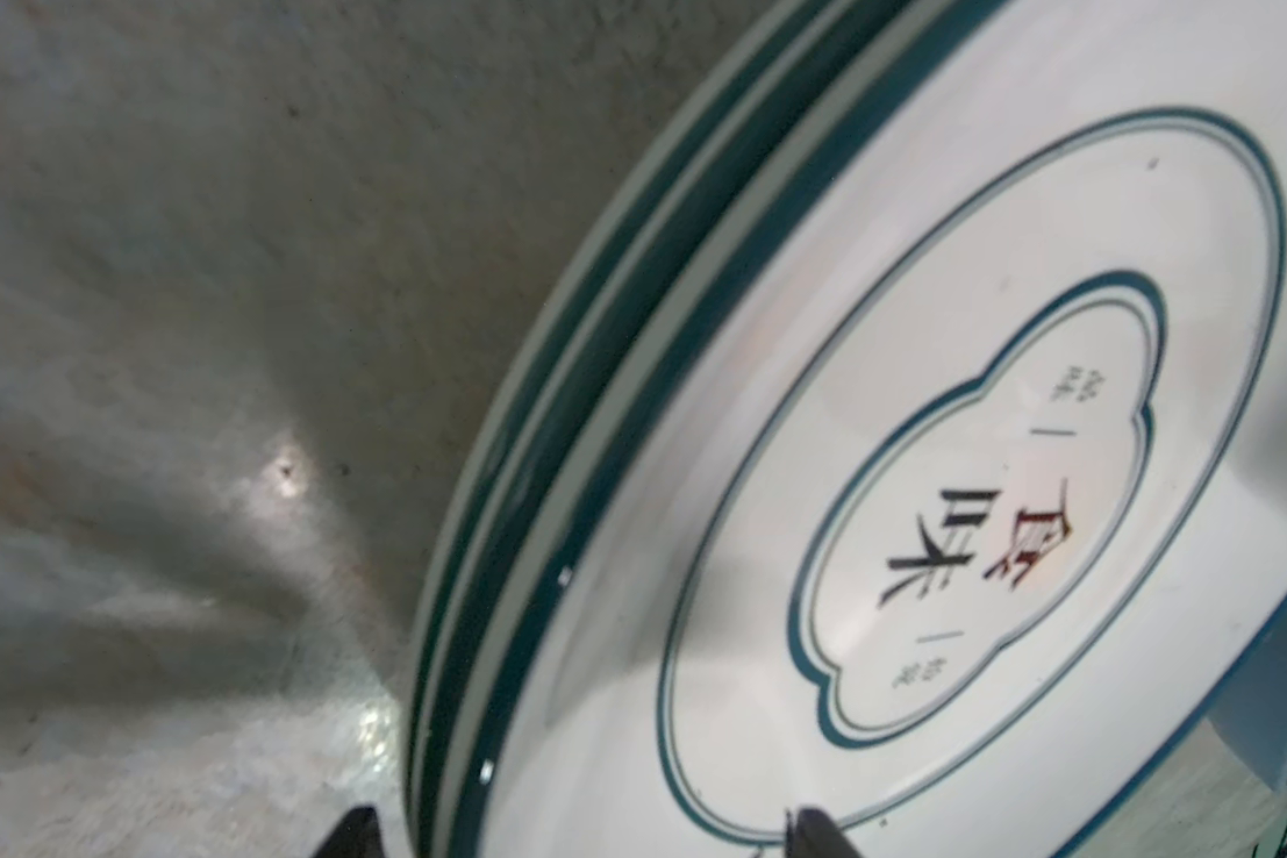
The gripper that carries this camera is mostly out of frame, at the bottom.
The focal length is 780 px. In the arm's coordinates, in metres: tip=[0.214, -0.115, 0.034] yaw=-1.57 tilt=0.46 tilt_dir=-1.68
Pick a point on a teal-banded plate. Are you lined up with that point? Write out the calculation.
Teal-banded plate: at (1022, 373)
Going straight down, the gripper lands at: (558, 812)
Gap right in the picture ≈ 0.079 m
Gap up in the picture ≈ 0.037 m
Picture right, in the arm's axes = (cos(yaw), sin(yaw)) = (cos(-1.57), sin(-1.57)) = (0.001, -1.000)
Picture up, in the arm's axes = (-sin(yaw), cos(yaw)) = (1.000, 0.001)
Move = gap right * picture right + gap up * picture up = 0.079 * (0.001, -1.000) + 0.037 * (1.000, 0.001) = (0.037, -0.079) m
Goal = tip + move = (0.214, -0.115) + (0.037, -0.079) = (0.251, -0.194) m
Length of the move = sqrt(0.037^2 + (-0.079)^2) = 0.087 m
Lined up (within 0.02 m)? 0.087 >= 0.02, so no
